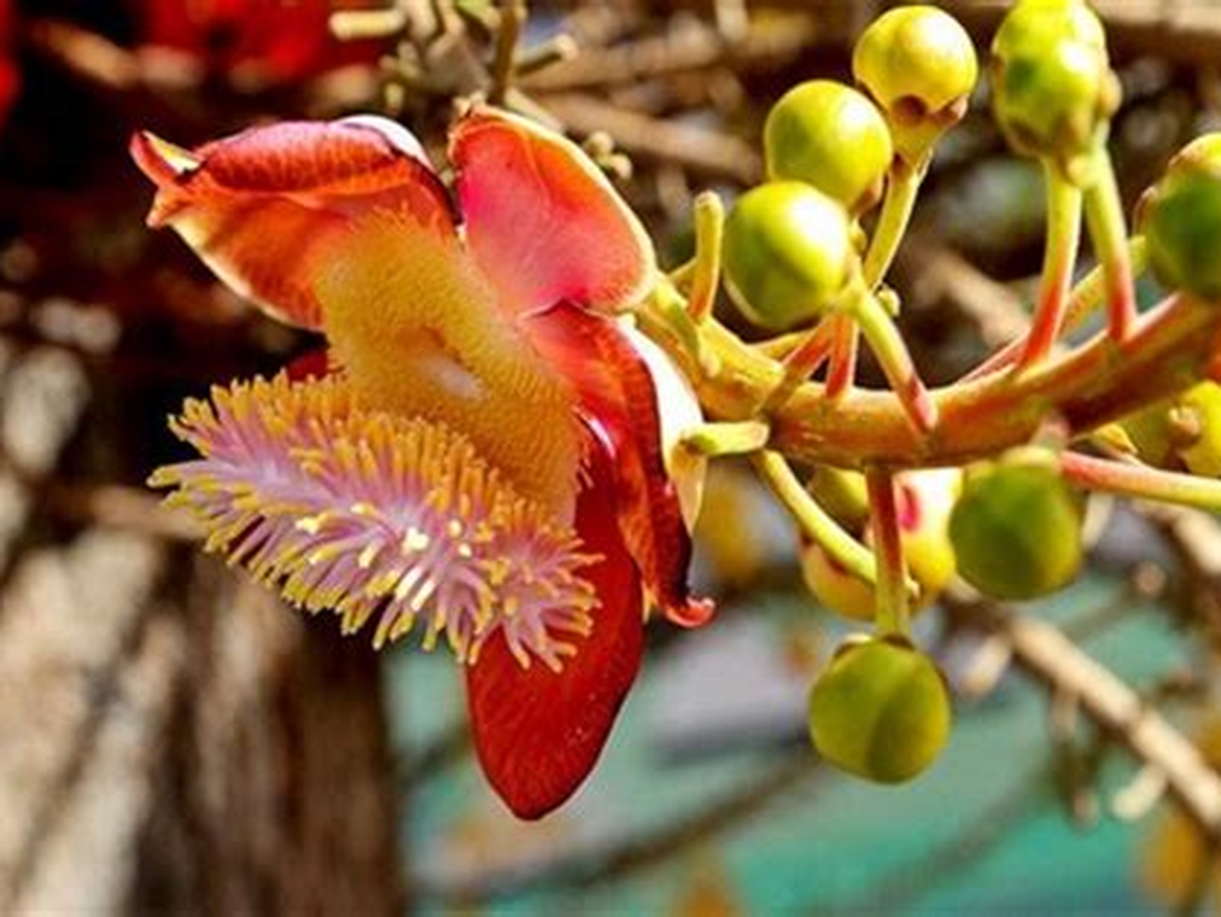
(1) How wide is the pink stamen cluster located at x=381, y=518, so I know how far to open the claw?
A) 4.7 cm B) 2.4 cm
Solution: B
(2) the small green sphere located at x=1017, y=527 how wide
A) 1.4 cm B) 2.6 cm
Solution: A
(3) width of the cannonball tree flower located at x=448, y=413?
A) 7.7 cm B) 4.9 cm C) 12.1 cm
Solution: A
(4) What's the depth to the cannonball tree flower located at x=448, y=413?
A) 24.7 cm B) 52.8 cm
Solution: B
